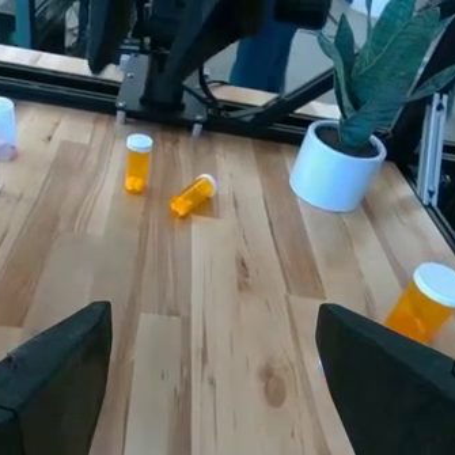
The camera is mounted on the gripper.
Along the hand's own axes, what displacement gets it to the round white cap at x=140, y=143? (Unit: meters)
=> left by 0.057; up by 0.001; forward by 0.379
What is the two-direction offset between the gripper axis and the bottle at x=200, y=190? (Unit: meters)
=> right by 0.007; down by 0.053
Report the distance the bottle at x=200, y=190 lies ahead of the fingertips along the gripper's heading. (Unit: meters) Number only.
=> 0.391
